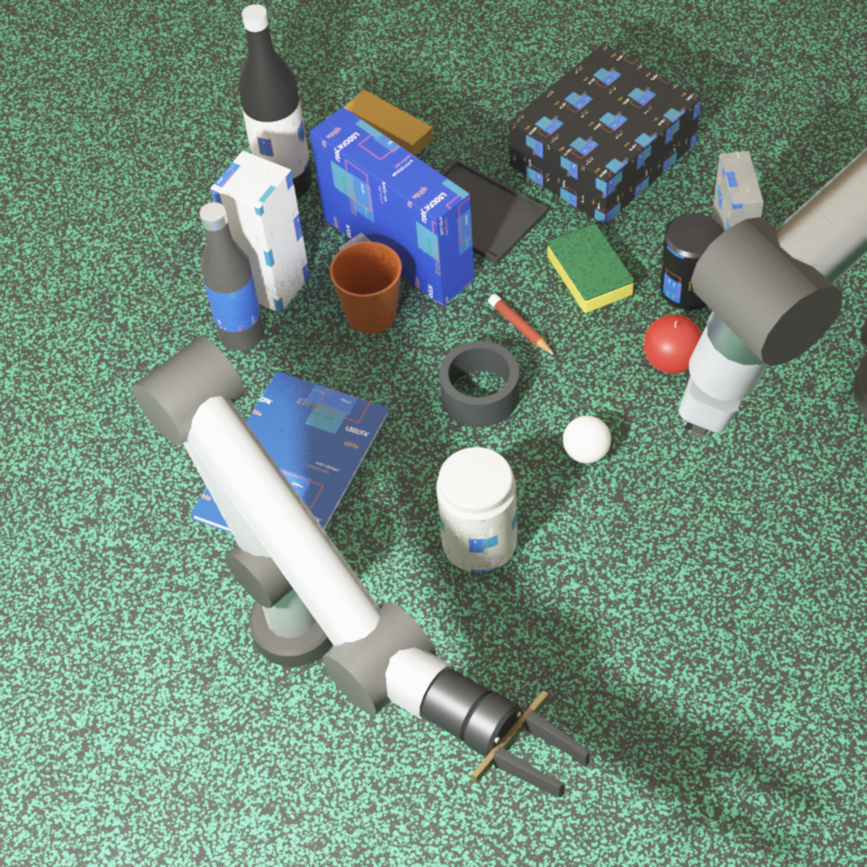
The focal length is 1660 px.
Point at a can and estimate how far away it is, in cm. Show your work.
Pixel: (684, 257)
Opposite edges: (676, 306), (698, 214)
Span in the image = √((698 - 676)² + (306 - 214)²) = 95 px
True span ≈ 12.3 cm
Distance from the camera = focal length · true span / span in the image = 1660 · 12.3 / 95 = 214.9 cm
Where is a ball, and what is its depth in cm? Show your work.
Pixel: (587, 439)
Opposite edges: (563, 439), (609, 439)
Span in the image = 609 - 563 = 46 px
True span ≈ 5.5 cm
Distance from the camera = focal length · true span / span in the image = 1660 · 5.5 / 46 = 198.5 cm
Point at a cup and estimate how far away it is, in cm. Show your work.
Pixel: (365, 277)
Opposite edges: (355, 244), (388, 326)
Span in the image = √((388 - 355)² + (326 - 244)²) = 88 px
True span ≈ 11.3 cm
Distance from the camera = focal length · true span / span in the image = 1660 · 11.3 / 88 = 213.2 cm
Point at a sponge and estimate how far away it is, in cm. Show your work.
Pixel: (590, 268)
Opposite edges: (565, 284), (614, 252)
Span in the image = √((614 - 565)² + (284 - 252)²) = 59 px
True span ≈ 7.7 cm
Distance from the camera = focal length · true span / span in the image = 1660 · 7.7 / 59 = 216.6 cm
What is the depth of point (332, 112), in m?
2.383
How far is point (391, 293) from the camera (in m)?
2.087
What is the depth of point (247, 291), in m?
2.065
